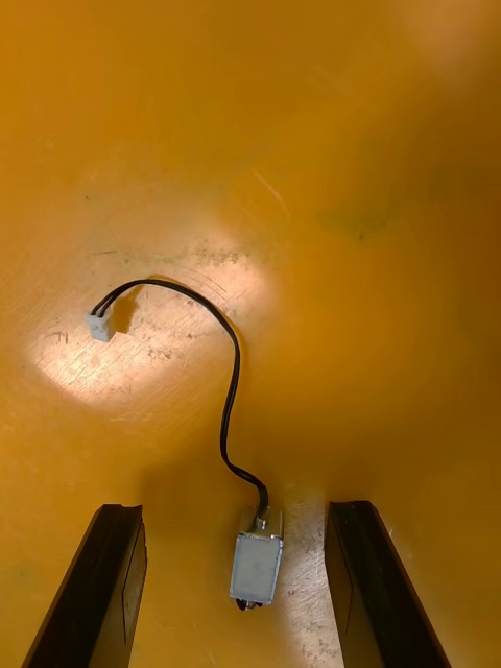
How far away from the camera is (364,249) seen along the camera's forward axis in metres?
0.090

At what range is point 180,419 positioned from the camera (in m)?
0.104

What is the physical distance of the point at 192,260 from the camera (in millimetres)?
95

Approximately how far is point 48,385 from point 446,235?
10.2 centimetres

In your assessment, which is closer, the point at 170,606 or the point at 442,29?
the point at 442,29

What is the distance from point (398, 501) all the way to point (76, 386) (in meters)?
0.086

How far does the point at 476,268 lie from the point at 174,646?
13.1 centimetres

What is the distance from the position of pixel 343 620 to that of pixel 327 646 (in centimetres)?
3.4

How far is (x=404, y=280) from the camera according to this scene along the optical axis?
90mm

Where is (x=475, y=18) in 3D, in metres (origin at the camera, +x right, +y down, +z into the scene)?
(0.046, -0.059, 0.079)

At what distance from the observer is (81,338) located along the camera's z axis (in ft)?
0.337

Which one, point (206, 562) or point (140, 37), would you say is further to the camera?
point (206, 562)

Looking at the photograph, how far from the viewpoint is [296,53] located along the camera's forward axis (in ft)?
0.275

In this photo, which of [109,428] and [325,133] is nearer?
[325,133]

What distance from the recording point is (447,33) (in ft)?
0.262

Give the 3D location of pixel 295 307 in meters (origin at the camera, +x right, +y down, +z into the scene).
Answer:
(0.013, -0.004, 0.094)

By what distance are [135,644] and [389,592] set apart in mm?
86

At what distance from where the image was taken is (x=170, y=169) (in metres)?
0.092

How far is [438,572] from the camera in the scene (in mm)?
103

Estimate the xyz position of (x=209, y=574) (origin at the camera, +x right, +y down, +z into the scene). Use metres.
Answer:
(-0.009, 0.069, 0.112)

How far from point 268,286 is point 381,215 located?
0.029 m
